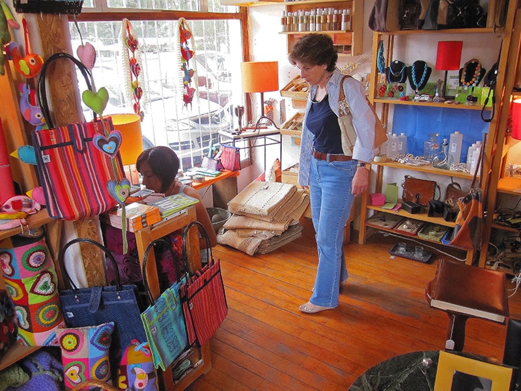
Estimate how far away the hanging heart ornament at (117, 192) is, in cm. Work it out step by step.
Endpoints: (123, 178), (123, 204)
Actual span: about 9.8 cm
Apparent span = 204 - 178 = 26 px
Focal length: about 460 px
Distance from the camera = focal length * actual span / apparent span = 460 * 9.8 / 26 = 173.4 cm
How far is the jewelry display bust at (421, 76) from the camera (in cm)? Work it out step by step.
Endpoints: (418, 60), (418, 92)
Actual span: about 23.4 cm
Apparent span = 92 - 60 = 32 px
Distance from the camera = focal length * actual span / apparent span = 460 * 23.4 / 32 = 336.4 cm
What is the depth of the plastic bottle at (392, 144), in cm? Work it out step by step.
Endpoints: (392, 133), (392, 157)
Actual span: about 18.7 cm
Apparent span = 157 - 133 = 24 px
Distance from the camera = focal length * actual span / apparent span = 460 * 18.7 / 24 = 358.4 cm
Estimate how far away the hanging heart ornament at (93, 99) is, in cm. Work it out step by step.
Endpoints: (101, 87), (101, 116)
Actual span: about 10.5 cm
Apparent span = 116 - 87 = 29 px
Distance from the camera = focal length * actual span / apparent span = 460 * 10.5 / 29 = 166.6 cm
